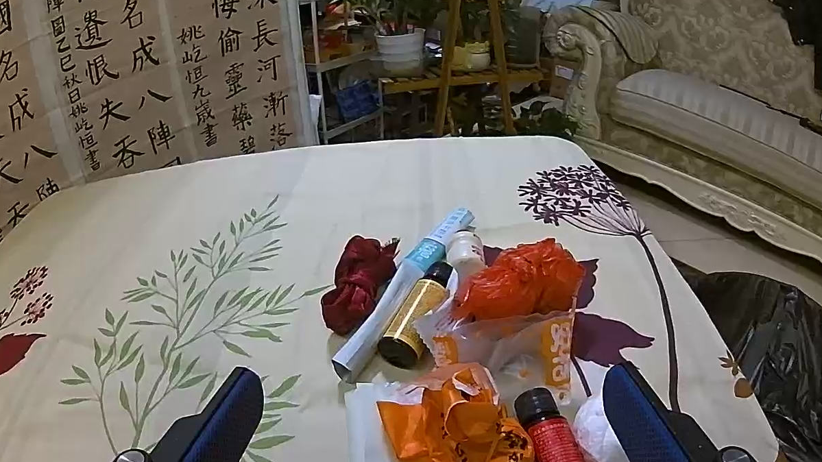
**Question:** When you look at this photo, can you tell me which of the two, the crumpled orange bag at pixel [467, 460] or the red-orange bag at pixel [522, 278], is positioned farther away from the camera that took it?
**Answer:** the red-orange bag

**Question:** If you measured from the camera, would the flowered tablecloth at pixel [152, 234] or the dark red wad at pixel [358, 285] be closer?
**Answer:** the dark red wad

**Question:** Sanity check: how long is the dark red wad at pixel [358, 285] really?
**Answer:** 2.6 inches

